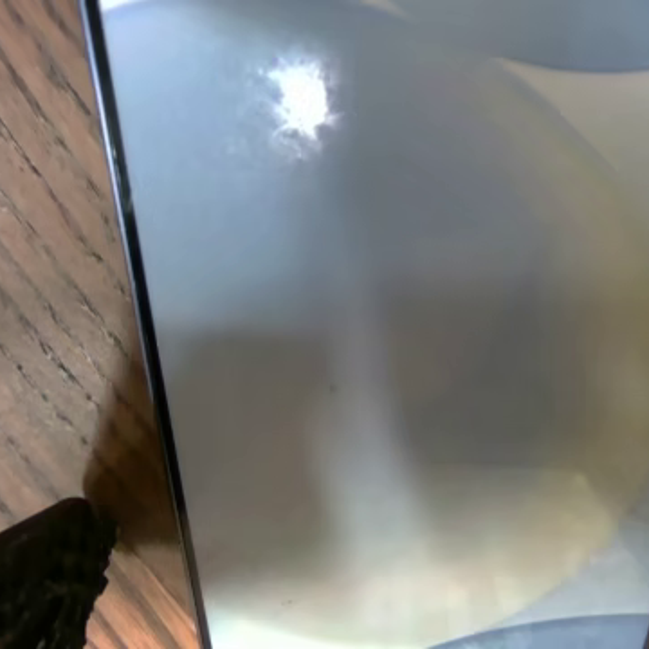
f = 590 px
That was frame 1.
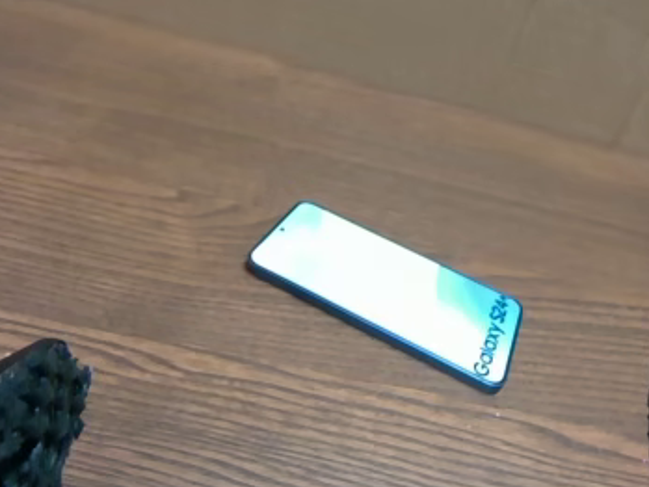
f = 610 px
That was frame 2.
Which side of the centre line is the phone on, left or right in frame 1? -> right
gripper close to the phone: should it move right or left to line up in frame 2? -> right
